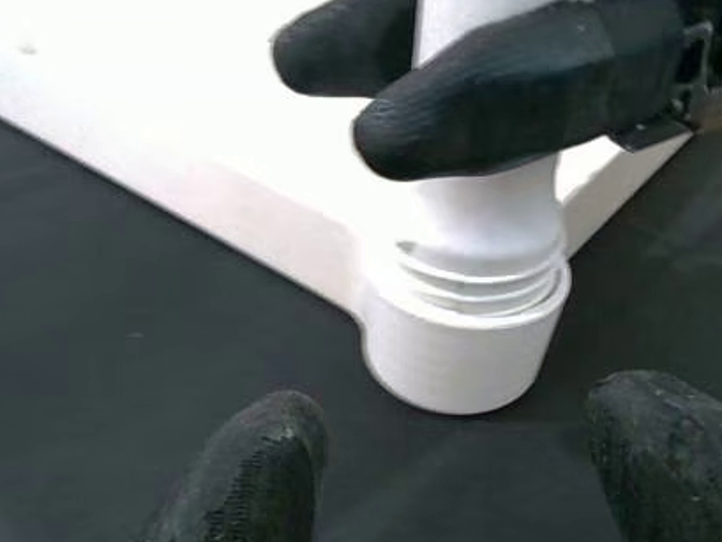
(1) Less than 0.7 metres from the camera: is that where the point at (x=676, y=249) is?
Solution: Yep
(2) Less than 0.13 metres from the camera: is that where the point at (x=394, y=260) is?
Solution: Nope
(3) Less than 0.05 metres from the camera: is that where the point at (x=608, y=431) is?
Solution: Nope
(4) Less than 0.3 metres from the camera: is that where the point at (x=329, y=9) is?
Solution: Yep
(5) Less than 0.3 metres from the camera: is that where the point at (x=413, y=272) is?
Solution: Yep
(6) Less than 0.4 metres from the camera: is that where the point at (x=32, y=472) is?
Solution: Yep
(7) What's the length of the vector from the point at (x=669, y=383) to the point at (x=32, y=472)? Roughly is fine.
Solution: About 0.18 metres
